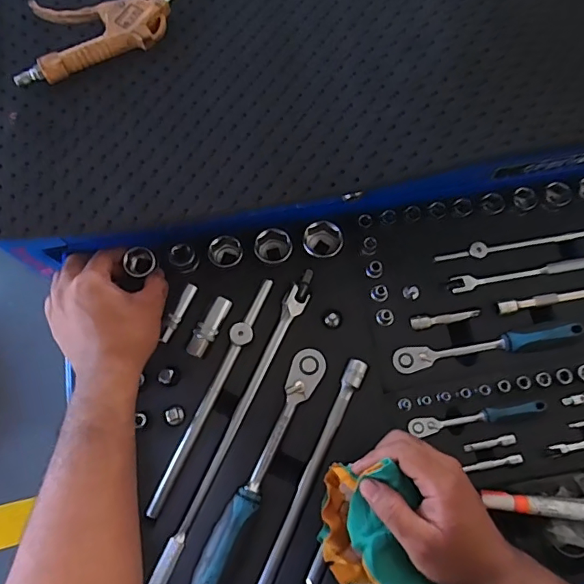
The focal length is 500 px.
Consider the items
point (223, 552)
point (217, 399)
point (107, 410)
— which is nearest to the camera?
point (107, 410)

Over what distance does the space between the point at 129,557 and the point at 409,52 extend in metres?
0.494

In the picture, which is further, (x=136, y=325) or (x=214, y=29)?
(x=214, y=29)

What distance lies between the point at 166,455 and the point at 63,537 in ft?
0.484

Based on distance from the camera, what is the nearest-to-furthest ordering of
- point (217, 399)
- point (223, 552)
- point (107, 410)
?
point (107, 410), point (223, 552), point (217, 399)

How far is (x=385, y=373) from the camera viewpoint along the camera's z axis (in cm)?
48.7

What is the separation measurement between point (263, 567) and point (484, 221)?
15.91 inches

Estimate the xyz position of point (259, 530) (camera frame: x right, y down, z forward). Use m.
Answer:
(-0.030, 0.217, 0.451)

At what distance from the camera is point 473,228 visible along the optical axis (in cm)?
52.8

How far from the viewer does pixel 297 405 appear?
1.564 feet

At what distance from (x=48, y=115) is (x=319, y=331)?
0.337m

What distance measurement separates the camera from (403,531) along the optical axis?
371 millimetres

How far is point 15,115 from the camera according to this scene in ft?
1.573

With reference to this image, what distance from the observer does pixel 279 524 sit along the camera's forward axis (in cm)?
45.3

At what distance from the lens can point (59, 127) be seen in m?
0.476

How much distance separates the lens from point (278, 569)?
442 millimetres

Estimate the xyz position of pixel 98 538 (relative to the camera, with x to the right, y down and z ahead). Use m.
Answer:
(-0.128, 0.163, 0.329)

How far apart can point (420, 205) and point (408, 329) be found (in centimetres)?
13.2

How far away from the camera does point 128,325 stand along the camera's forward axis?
0.429 meters

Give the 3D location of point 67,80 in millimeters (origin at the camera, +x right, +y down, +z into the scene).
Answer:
(-222, -209, 491)

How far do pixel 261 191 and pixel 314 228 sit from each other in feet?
0.262

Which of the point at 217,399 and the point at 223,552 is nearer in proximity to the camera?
the point at 223,552
